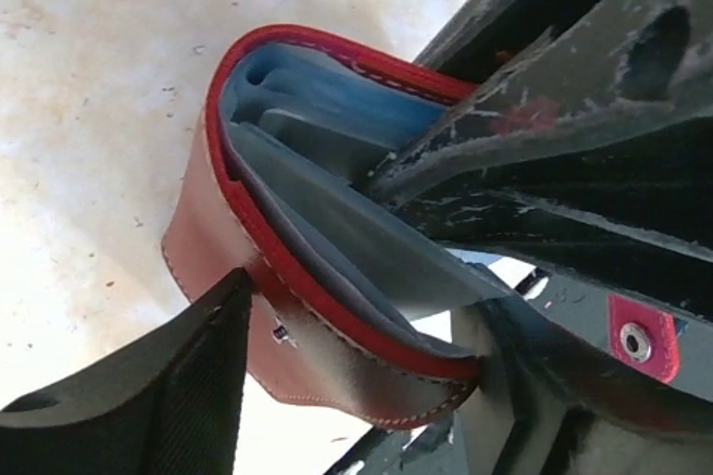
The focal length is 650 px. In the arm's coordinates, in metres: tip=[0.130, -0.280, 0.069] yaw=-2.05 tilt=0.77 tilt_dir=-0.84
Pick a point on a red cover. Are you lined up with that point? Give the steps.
Red cover: pixel (324, 360)
Going straight down, the gripper lands at: (359, 279)
Gap right in the picture ≈ -0.018 m
Gap up in the picture ≈ -0.004 m
Picture right, in the arm's axes = (cos(yaw), sin(yaw)) = (cos(-2.05), sin(-2.05)) = (-0.461, -0.887)
Picture up, in the arm's axes = (-sin(yaw), cos(yaw)) = (0.887, -0.461)
Move = gap right × picture right + gap up × picture up = -0.018 × (-0.461, -0.887) + (-0.004) × (0.887, -0.461) = (0.005, 0.018) m
New position = tip + move = (0.130, -0.280) + (0.005, 0.018) = (0.135, -0.262) m
Distance to move = √(0.005² + 0.018²) = 0.019 m
Lined up (within 0.02 m)? 0.019 < 0.02, so yes
